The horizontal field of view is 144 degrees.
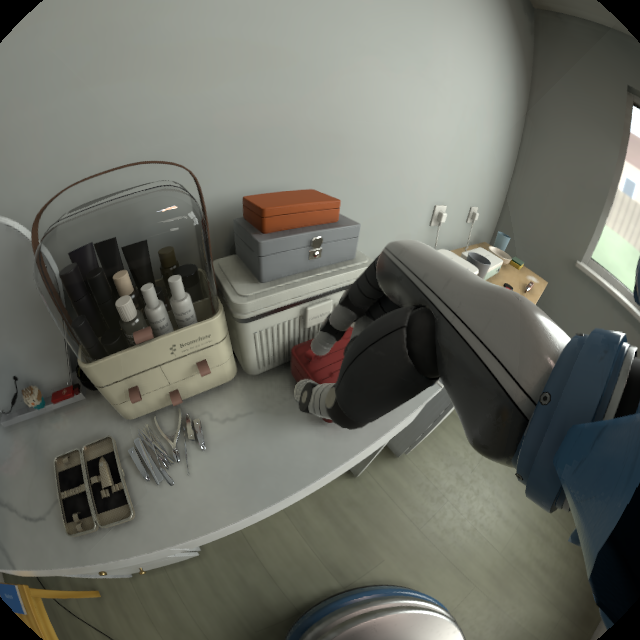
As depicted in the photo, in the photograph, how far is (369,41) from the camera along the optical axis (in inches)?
12.16

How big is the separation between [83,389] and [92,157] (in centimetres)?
43.1

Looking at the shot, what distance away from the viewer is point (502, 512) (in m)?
0.77

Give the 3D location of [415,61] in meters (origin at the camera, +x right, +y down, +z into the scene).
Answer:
(0.248, -0.671, 0.382)

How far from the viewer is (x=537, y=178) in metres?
0.92

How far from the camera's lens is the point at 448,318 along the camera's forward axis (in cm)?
8.7

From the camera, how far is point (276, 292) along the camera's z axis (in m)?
0.37

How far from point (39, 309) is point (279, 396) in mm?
457

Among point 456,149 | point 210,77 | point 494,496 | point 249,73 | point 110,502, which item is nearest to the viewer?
point 110,502

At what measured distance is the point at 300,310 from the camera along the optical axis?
418mm

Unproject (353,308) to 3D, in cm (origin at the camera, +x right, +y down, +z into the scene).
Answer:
(2.9, -1.0, 21.7)

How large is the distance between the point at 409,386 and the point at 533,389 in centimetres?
5.5

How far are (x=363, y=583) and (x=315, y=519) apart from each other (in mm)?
353

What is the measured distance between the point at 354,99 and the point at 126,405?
736 millimetres

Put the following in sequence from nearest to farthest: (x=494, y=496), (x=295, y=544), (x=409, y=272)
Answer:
(x=409, y=272) → (x=295, y=544) → (x=494, y=496)

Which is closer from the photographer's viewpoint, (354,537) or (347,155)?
(347,155)

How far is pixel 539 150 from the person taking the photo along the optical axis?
829 mm

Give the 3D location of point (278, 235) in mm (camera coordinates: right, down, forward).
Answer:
(-59, -121, 348)

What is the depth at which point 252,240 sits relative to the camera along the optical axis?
0.34 meters

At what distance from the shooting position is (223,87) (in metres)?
0.28

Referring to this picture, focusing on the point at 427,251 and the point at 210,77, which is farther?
the point at 210,77

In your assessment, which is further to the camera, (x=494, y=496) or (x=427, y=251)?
(x=494, y=496)

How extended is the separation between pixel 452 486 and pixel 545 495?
1271 mm
